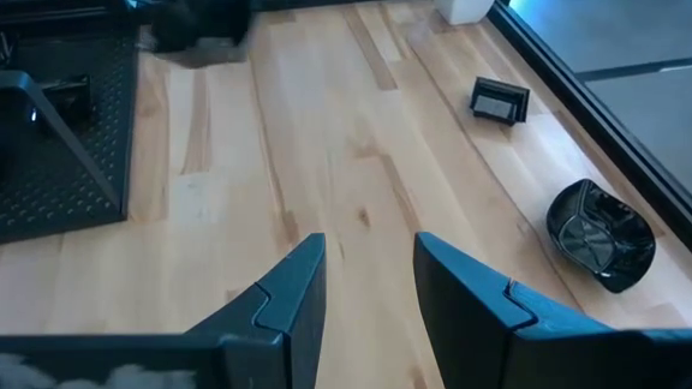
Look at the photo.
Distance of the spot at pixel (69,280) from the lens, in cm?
31.0 centimeters or so.
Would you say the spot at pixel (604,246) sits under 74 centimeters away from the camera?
yes
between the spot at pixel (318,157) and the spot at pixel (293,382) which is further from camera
the spot at pixel (318,157)
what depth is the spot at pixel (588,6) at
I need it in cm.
Around 228.3 centimeters.
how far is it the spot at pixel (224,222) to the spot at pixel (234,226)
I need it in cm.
Approximately 1.1 centimeters.
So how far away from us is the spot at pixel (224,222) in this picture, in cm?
I'd estimate 34.8 centimeters.
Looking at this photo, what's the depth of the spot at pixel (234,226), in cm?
Estimated at 34.6 centimeters.
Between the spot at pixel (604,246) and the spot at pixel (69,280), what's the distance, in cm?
Roughly 44.7 centimeters in a straight line.
